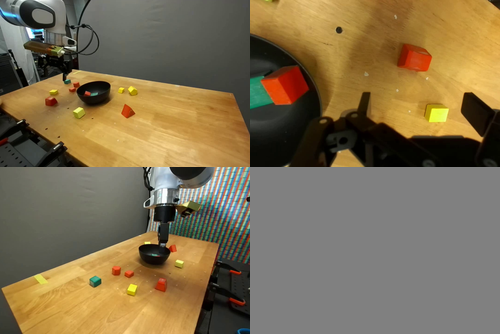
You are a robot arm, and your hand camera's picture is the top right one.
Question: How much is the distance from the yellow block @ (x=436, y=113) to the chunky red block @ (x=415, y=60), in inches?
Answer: Roughly 4.6 in.

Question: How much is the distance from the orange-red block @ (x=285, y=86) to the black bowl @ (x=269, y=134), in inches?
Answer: Roughly 3.7 in.

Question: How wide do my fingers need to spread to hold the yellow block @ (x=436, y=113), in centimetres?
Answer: My estimate is 4.3 cm.

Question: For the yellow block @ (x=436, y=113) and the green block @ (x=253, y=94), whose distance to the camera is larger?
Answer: The yellow block is the farther one.

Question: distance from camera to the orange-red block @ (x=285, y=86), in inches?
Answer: About 8.1 in from the camera.

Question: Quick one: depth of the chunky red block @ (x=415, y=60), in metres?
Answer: Its depth is about 0.254 m.

